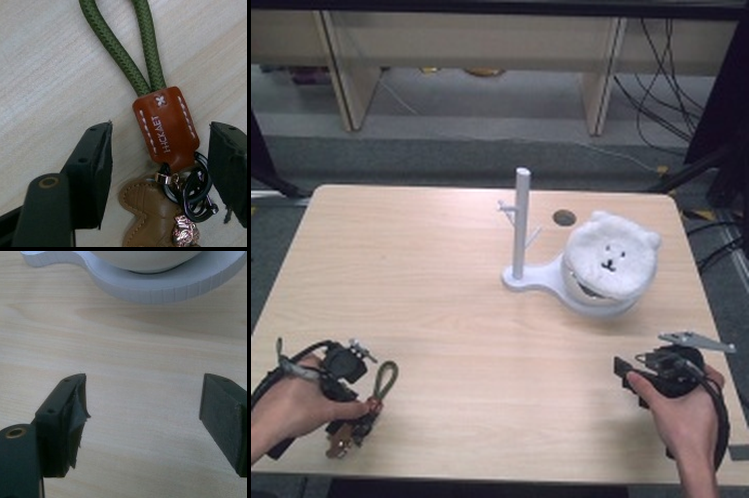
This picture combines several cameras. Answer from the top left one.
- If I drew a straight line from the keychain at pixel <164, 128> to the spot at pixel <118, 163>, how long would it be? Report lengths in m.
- 0.032 meters
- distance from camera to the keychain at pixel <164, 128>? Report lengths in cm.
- 11.0 centimeters
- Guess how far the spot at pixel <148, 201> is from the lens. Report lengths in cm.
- 11.8 centimeters
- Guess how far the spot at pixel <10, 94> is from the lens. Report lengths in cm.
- 12.0 centimeters
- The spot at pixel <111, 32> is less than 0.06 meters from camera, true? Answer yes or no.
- no
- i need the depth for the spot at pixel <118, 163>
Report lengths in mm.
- 125 millimeters
